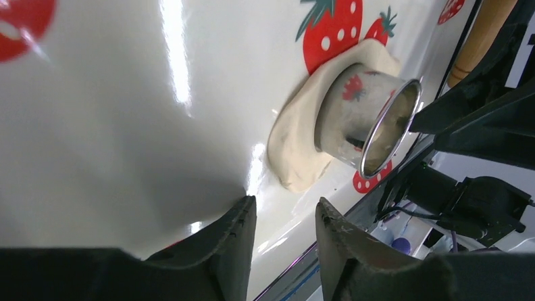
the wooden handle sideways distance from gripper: Right by 21.1 centimetres
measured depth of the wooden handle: 30.0 centimetres
